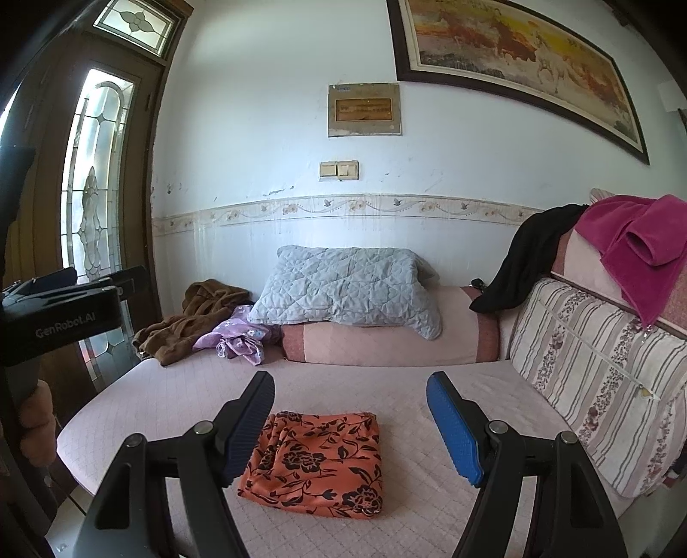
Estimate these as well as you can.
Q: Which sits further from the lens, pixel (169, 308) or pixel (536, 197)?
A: pixel (169, 308)
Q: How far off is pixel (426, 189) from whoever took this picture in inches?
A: 39.6 inches
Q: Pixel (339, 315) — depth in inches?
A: 32.8 inches
